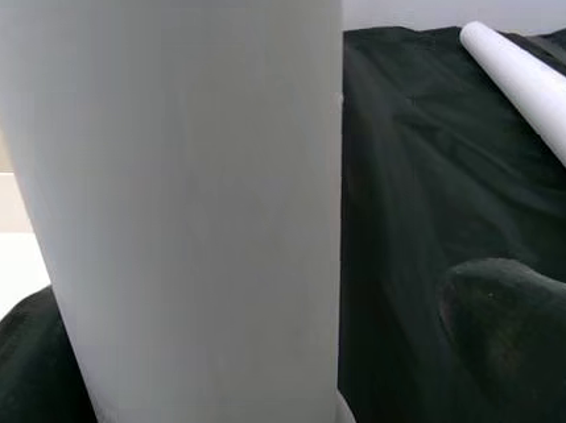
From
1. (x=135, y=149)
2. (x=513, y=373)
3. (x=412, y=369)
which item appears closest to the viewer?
(x=135, y=149)

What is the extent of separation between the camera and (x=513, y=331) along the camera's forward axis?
78 millimetres

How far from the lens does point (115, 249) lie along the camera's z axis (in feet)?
0.177

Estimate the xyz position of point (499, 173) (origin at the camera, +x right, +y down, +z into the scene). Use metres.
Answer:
(0.136, -0.024, 0.348)

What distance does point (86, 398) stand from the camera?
0.225ft

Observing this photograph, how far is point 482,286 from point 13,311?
72mm

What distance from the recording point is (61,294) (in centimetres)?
6.1

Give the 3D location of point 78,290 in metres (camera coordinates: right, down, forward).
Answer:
(-0.023, 0.009, 0.058)

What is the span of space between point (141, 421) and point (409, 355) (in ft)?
0.519

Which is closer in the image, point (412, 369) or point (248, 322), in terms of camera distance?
point (248, 322)

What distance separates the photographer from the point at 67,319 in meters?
0.063

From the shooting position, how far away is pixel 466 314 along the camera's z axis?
0.090m

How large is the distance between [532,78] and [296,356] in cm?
40.7

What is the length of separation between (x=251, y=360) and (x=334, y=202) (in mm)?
20

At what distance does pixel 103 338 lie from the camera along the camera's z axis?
2.32 inches

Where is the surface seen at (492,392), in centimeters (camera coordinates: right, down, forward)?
(3.2, 2.8, 8.2)

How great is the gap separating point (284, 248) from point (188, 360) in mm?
16

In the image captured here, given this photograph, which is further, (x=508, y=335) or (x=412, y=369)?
(x=412, y=369)

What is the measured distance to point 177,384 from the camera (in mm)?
59

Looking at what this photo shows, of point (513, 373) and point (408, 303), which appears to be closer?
point (513, 373)

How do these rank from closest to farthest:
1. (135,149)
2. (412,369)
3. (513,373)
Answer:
1. (135,149)
2. (513,373)
3. (412,369)

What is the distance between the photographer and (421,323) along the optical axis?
22.0 centimetres
